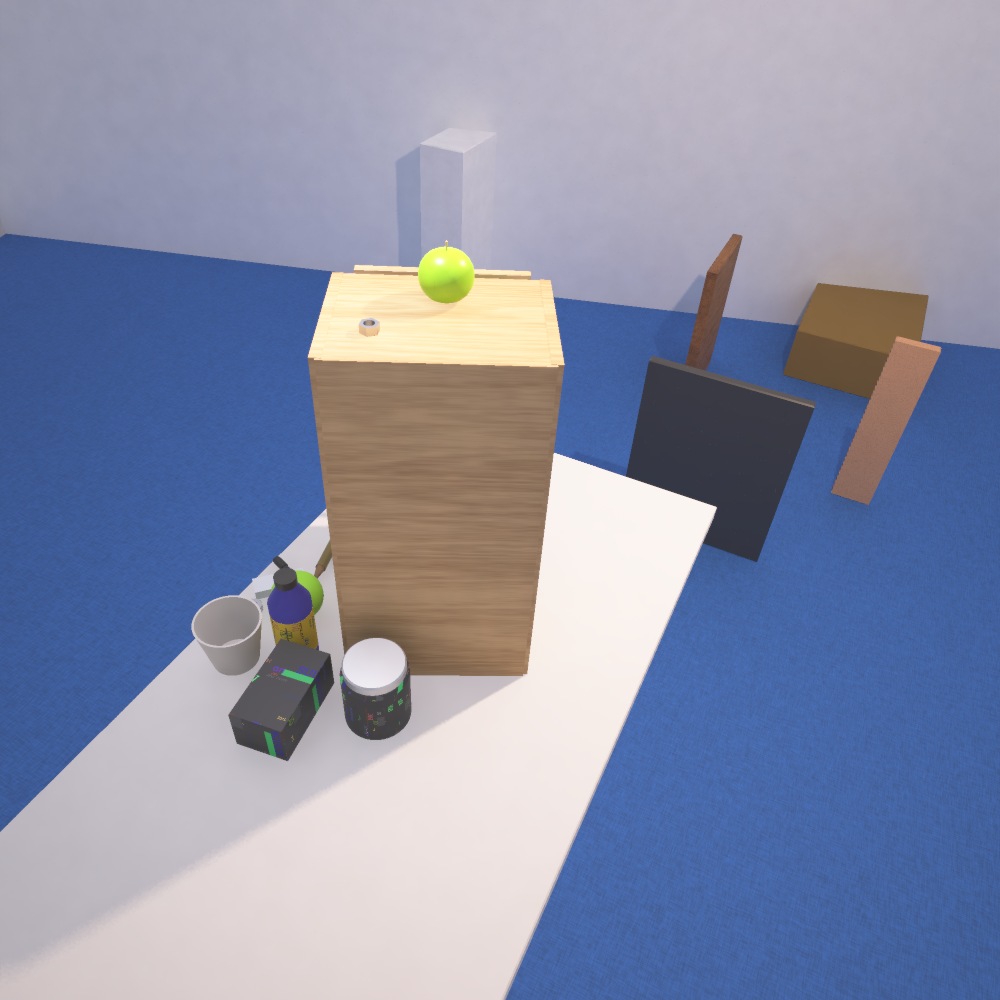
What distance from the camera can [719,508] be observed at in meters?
2.522

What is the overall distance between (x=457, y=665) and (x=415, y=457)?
0.369m

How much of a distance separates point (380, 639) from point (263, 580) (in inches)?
11.39

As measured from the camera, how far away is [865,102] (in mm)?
3156

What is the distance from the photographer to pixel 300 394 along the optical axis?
124.47 inches

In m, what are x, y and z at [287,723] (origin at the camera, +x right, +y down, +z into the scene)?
(-0.261, 0.274, 0.985)

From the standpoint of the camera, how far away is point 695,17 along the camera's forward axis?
3056 mm

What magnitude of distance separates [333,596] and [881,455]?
2.142m

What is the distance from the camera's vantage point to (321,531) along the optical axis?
1334mm

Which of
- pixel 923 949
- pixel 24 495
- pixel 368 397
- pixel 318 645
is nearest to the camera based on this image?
pixel 368 397

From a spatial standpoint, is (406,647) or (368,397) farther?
(406,647)

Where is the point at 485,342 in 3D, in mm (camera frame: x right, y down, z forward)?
(-15, -162, 829)

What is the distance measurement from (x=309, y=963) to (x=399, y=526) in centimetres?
47.3

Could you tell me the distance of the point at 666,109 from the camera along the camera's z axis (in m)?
3.277

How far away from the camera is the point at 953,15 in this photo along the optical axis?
9.624ft

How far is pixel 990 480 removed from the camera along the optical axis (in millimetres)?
2970

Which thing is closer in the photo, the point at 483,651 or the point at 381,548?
the point at 381,548

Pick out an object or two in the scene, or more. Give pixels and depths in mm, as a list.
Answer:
- nut [369, 327]: 820 mm
- cup [229, 629]: 1141 mm
